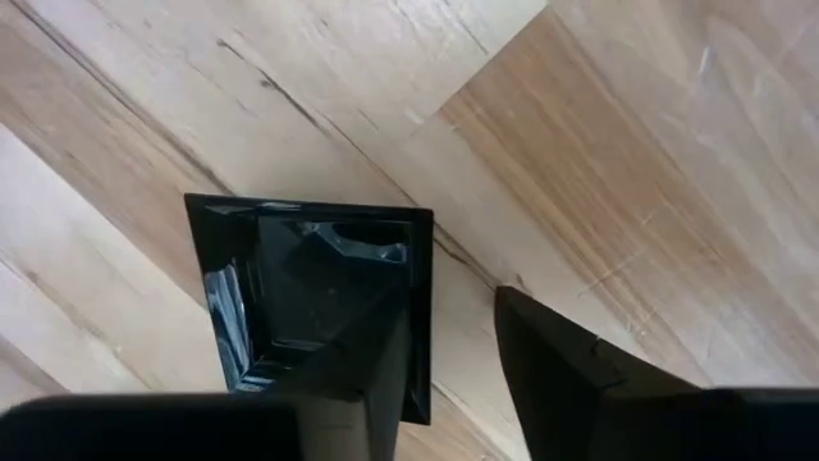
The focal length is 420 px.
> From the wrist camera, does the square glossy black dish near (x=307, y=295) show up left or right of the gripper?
left
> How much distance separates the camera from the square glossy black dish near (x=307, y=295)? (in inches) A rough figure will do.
5
